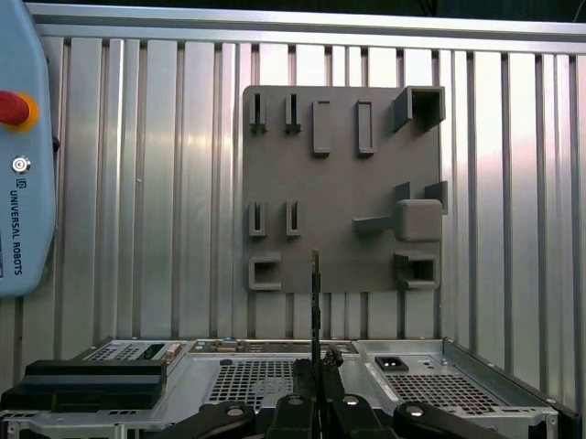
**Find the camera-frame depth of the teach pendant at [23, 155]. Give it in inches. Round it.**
Roughly 13 in.

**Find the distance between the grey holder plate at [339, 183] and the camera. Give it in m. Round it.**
Roughly 0.38 m.

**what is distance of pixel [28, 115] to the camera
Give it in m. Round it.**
I'd estimate 0.33 m.

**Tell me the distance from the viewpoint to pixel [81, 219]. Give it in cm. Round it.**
Looks like 37 cm.

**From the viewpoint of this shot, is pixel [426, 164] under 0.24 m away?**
no

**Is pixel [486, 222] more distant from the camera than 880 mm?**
no

